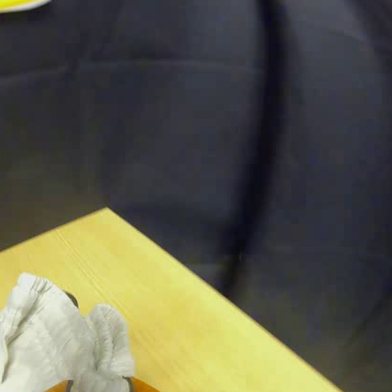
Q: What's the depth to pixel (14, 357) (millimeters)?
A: The distance from the camera to pixel (14, 357) is 130 millimeters.
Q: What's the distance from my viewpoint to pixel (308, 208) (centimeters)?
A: Pixel (308, 208) appears at a camera distance of 35.7 centimeters.
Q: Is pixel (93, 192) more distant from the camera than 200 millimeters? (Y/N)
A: Y
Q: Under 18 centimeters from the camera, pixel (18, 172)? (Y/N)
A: N
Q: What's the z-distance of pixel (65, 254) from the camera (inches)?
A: The depth of pixel (65, 254) is 11.4 inches.
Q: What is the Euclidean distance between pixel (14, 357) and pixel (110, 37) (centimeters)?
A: The straight-line distance between pixel (14, 357) and pixel (110, 37) is 32.3 centimeters.
